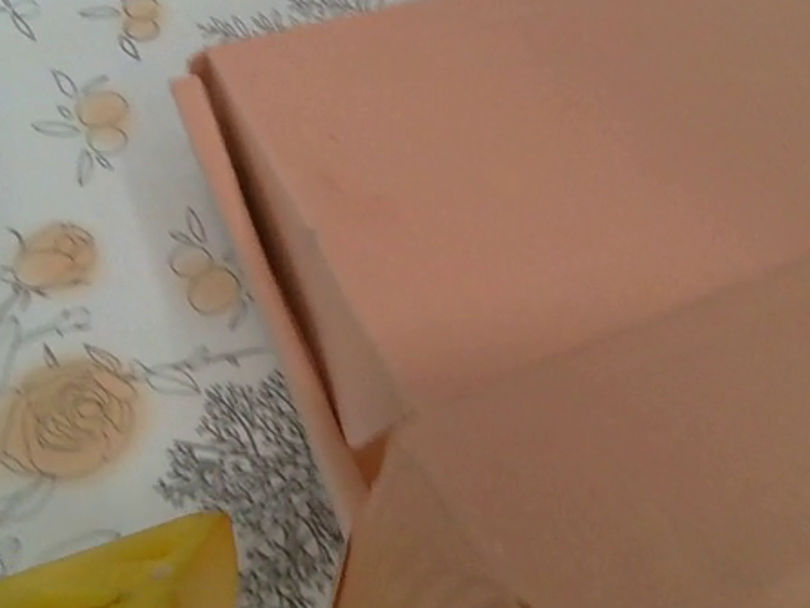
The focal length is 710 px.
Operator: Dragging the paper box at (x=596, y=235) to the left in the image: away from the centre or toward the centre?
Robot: Toward the centre
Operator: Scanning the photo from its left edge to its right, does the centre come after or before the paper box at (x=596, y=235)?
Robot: Before
